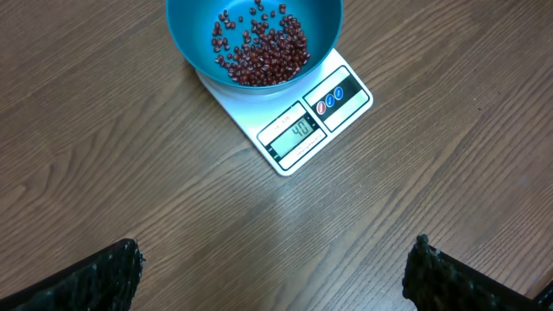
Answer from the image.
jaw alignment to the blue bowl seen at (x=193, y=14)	0.090 meters to the left / 0.077 meters up
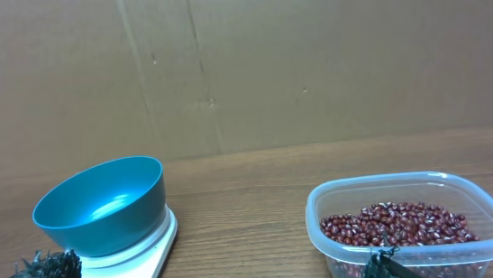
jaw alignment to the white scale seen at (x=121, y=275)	0.121 meters to the left / 0.192 meters down
